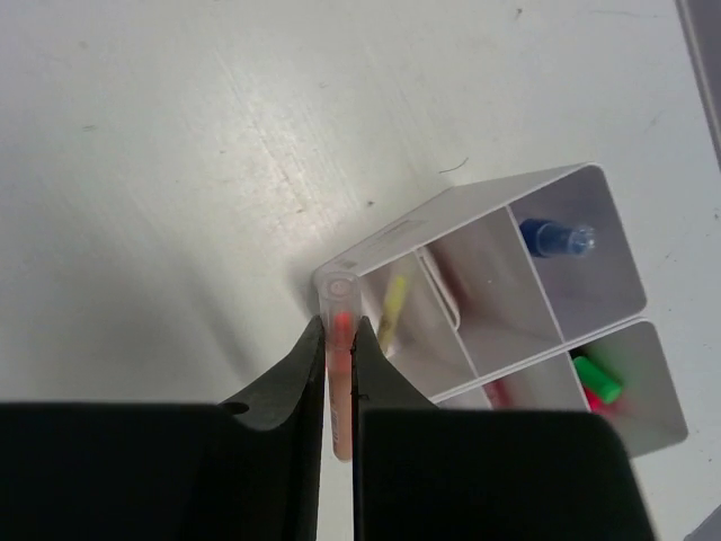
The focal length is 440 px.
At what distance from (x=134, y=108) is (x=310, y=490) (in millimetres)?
271

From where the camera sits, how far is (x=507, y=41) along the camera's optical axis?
0.353 metres

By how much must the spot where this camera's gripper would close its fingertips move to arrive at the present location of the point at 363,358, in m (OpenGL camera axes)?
(0.007, -0.003, 0.044)

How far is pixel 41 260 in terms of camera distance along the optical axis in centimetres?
26.5

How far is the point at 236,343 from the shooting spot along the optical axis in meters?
0.309

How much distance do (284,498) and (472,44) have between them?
36.7 centimetres

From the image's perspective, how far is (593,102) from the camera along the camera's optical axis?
38.8cm

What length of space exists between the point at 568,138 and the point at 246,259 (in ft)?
0.963

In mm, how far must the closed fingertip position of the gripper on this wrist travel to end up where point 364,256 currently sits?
137

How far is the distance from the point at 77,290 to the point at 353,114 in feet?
0.714

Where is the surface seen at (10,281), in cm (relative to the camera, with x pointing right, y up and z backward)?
(-20.9, -0.2, -26.1)

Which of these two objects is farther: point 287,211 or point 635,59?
point 635,59

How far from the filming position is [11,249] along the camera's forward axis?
25.9 centimetres

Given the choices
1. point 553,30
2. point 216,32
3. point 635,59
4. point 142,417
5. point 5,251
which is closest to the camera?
point 142,417

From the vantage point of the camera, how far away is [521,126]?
36.6 cm

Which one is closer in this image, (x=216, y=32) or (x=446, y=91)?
(x=216, y=32)

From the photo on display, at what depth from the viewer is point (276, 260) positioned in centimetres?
31.2

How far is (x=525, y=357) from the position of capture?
265 mm

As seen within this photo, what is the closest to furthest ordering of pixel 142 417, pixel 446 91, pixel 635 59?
pixel 142 417
pixel 446 91
pixel 635 59

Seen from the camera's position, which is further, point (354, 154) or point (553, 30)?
point (553, 30)

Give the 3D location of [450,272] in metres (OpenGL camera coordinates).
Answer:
(0.068, 0.004, -0.338)

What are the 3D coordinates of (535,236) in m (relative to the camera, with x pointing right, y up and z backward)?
(0.099, 0.023, -0.250)

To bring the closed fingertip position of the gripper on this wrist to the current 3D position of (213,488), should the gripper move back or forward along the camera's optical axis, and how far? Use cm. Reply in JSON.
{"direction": "back", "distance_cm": 10.9}

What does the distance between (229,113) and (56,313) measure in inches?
6.57

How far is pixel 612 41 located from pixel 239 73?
12.87 inches

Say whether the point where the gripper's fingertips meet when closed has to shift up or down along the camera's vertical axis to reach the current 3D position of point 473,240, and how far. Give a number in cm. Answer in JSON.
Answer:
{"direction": "up", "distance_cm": 4.0}

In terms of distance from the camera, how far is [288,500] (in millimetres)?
62
